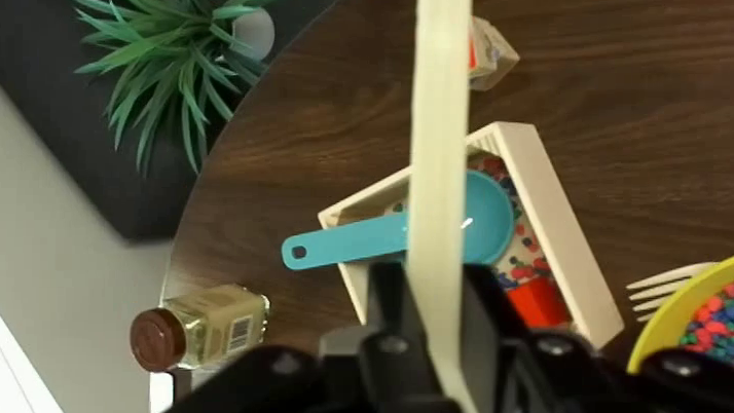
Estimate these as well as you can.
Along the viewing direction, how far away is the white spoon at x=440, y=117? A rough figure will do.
About 6 in
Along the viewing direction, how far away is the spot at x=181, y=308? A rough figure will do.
About 21 in
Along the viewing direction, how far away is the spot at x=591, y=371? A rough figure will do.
About 5 in
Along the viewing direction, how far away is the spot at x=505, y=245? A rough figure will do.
About 18 in
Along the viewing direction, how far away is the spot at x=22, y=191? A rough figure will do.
About 53 in
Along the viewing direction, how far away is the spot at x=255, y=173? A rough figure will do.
About 23 in
